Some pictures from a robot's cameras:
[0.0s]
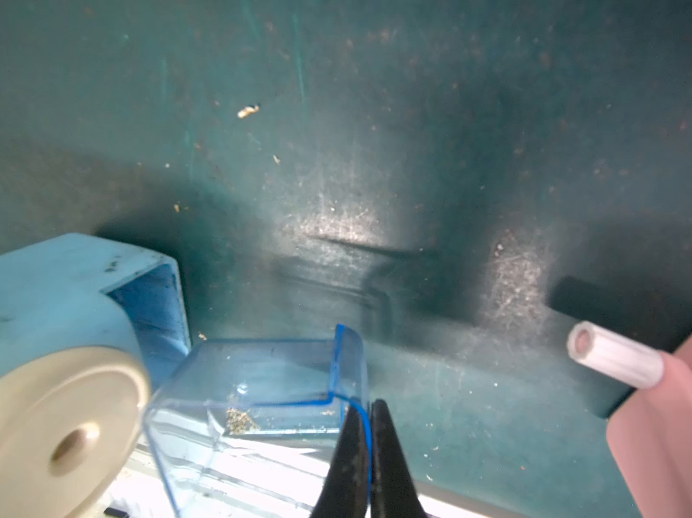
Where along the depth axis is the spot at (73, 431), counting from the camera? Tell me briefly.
I'd estimate 8.4 centimeters.
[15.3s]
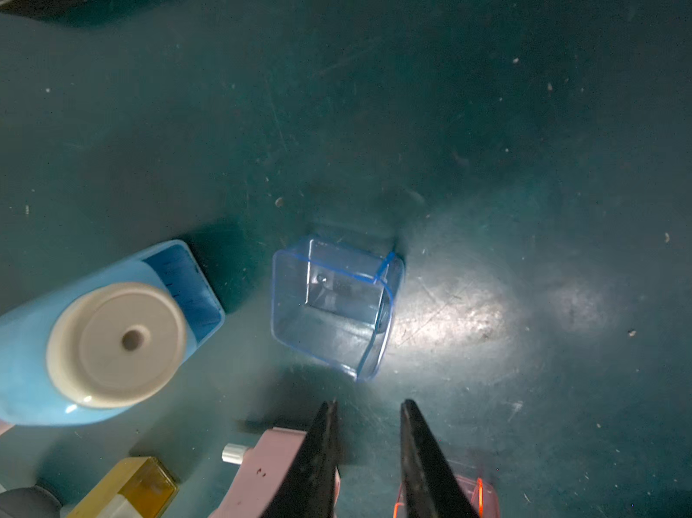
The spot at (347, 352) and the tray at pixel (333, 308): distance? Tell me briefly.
About 2.9 centimeters apart.
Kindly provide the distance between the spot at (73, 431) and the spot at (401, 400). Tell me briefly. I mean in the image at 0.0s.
About 11.0 centimeters.
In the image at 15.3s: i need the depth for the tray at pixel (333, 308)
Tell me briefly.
I'd estimate 17.2 centimeters.
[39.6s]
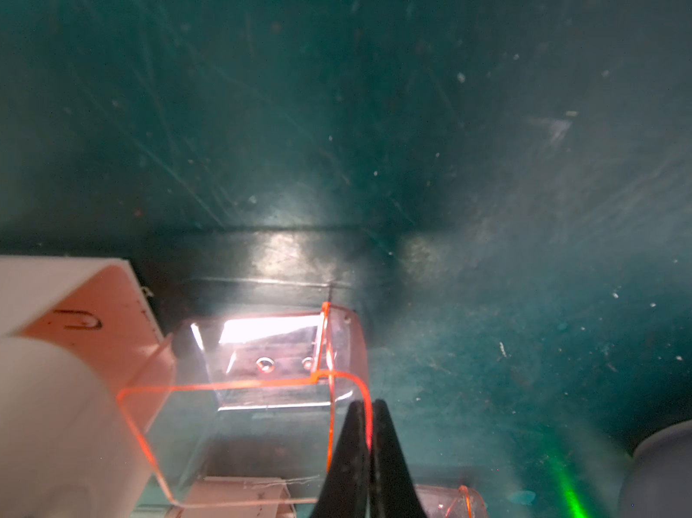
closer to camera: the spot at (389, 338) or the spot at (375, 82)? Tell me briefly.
The spot at (375, 82) is nearer.
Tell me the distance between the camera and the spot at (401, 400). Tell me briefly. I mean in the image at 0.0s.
The depth is 12.6 centimeters.
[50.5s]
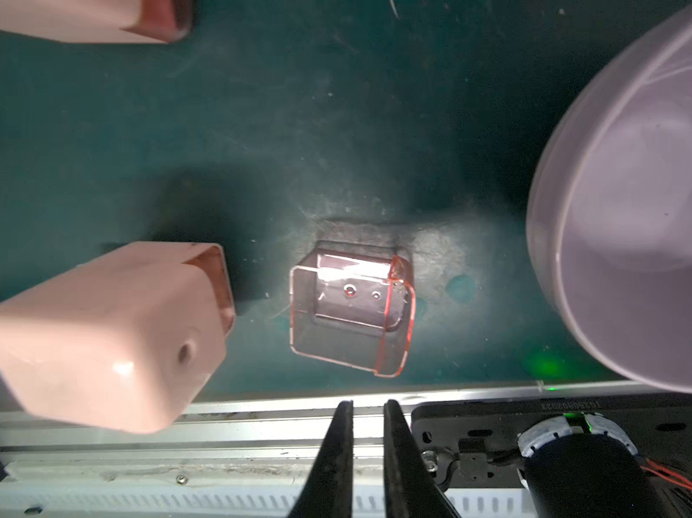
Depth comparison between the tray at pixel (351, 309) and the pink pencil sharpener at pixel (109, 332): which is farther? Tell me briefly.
The tray lies farther out.
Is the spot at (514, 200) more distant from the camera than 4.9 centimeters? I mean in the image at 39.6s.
yes
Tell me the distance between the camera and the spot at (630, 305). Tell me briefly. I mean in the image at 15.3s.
I'd estimate 12.2 centimeters.
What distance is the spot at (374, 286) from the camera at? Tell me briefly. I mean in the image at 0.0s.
About 10.9 centimeters from the camera.
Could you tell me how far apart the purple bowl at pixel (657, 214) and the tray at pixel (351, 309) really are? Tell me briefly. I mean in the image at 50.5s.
About 15.6 centimeters, straight-line.
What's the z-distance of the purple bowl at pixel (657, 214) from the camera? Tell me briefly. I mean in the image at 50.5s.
It's 12.7 centimeters away.
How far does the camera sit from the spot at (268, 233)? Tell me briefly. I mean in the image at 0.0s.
I'd say 11.2 centimeters.
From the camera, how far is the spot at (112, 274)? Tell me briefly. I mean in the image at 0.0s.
Approximately 10.2 centimeters.
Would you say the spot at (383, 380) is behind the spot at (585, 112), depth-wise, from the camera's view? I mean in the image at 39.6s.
yes
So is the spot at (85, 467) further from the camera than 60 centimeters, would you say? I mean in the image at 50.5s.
no
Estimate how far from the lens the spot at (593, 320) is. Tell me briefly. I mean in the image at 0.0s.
It's about 9.3 centimeters away.
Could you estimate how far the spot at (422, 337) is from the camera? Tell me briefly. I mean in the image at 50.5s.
Approximately 18.1 centimeters.
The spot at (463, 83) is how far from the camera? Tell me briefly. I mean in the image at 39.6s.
The spot at (463, 83) sits about 6.5 centimeters away.
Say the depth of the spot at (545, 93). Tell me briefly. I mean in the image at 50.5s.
12.6 centimeters.
